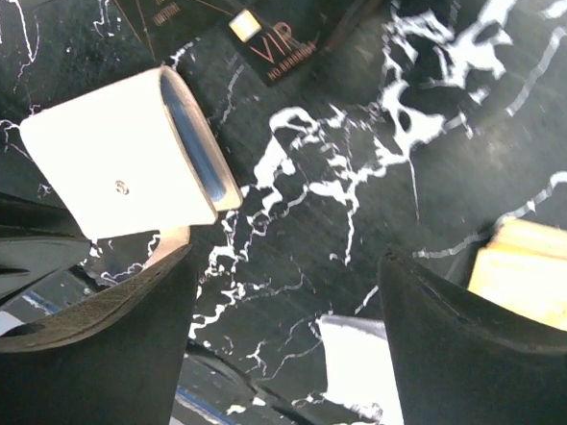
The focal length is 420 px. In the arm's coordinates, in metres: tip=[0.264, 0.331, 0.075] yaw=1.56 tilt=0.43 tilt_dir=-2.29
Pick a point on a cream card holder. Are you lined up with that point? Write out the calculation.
Cream card holder: pixel (125, 153)
Spot straight below the gripper: (328, 170)
Gap right in the picture ≈ -0.093 m
Gap up in the picture ≈ 0.006 m
Picture right, in the arm's axes = (cos(yaw), sin(yaw)) = (cos(1.56), sin(1.56)) = (0.011, 1.000)
Picture up, in the arm's axes = (-sin(yaw), cos(yaw)) = (-1.000, 0.011)
Move = gap right * picture right + gap up * picture up = -0.093 * (0.011, 1.000) + 0.006 * (-1.000, 0.011) = (-0.007, -0.093) m
Target = tip + move = (0.264, 0.331) + (-0.007, -0.093) = (0.257, 0.238) m
Length of the move = sqrt((-0.007)^2 + (-0.093)^2) = 0.093 m
Lined up (within 0.02 m)? 0.093 >= 0.02, so no
